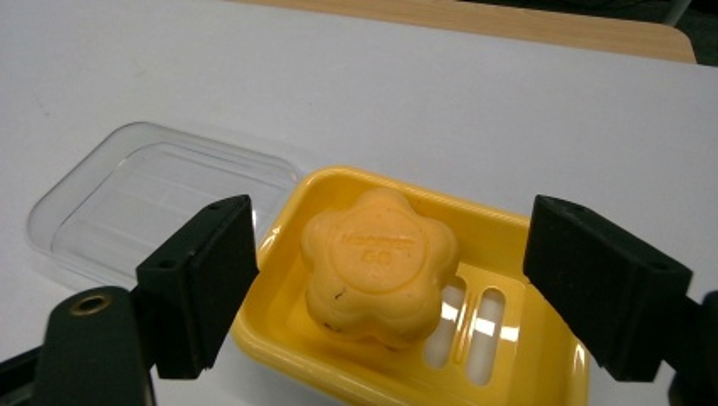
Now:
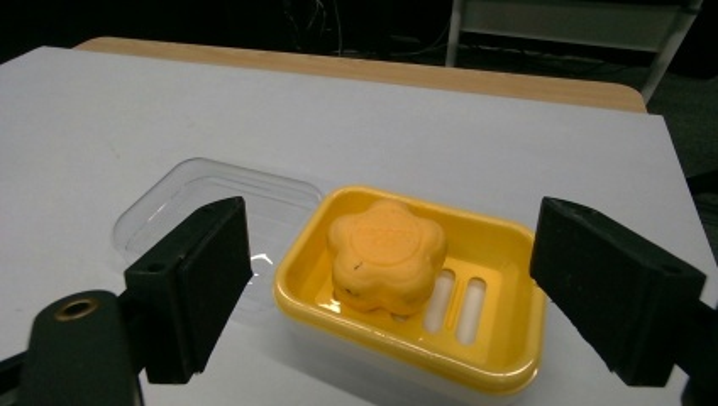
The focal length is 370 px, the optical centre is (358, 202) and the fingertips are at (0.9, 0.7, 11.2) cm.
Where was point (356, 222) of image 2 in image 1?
[339, 226]
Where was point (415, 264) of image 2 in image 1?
[418, 291]
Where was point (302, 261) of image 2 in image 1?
[270, 271]
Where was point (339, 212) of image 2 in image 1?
[319, 201]
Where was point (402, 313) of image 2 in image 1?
[398, 346]
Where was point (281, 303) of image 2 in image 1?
[239, 340]
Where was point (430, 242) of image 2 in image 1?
[439, 257]
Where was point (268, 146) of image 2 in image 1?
[233, 103]
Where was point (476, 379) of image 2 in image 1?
out of view
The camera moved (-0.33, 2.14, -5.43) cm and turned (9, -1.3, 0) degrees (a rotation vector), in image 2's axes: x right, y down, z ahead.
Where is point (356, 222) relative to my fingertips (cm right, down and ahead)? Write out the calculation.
Same point in image 1: (339, 226)
Lens distortion: small
Corrected for the turn = (339, 226) rotated by (-9, 1.3, 0) degrees = (347, 285)
Disparity in y = 285 - 222 = 63 px
Pixels from centre = 285 - 202 = 83 px
Depth = (focal length * move down - pixels from centre * move ahead) / disparity = (370 * 2.14 - 83 * (-5.43)) / 63 = (791.8 - (-450.69)) / 63 = 1242.49 / 63 = 19.7 cm
Right of the camera = (x - centre x) * depth / focal length = (356 - 358) * 19.7 / 370 = -0.1 cm
Down from the camera = (y - centre y) * depth / focal length = (222 - 202) * 19.7 / 370 = 1.1 cm
From the fingertips = (right, down, depth) - fingertips = (-0.1, 1.1, 19.7) - (0.9, 0.7, 11.2) = (-1.0, 0.4, 8.5) cm
Between the fingers? no
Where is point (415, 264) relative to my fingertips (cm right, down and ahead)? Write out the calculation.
Same point in image 1: (418, 291)
Lens distortion: small
Corrected for the turn = (418, 291) rotated by (-9, 1.3, 0) degrees = (430, 356)
Disparity in y = 356 - 264 = 92 px
Pixels from centre = 356 - 202 = 154 px
Depth = (focal length * move down - pixels from centre * move ahead) / disparity = (370 * 2.14 - 154 * (-5.43)) / 92 = (791.8 - (-836.22)) / 92 = 1628.02 / 92 = 17.7 cm
Right of the camera = (x - centre x) * depth / focal length = (415 - 358) * 17.7 / 370 = 2.7 cm
Down from the camera = (y - centre y) * depth / focal length = (264 - 202) * 17.7 / 370 = 3.0 cm
From the fingertips = (right, down, depth) - fingertips = (2.7, 3.0, 17.7) - (0.9, 0.7, 11.2) = (1.8, 2.3, 6.5) cm
Between the fingers? no
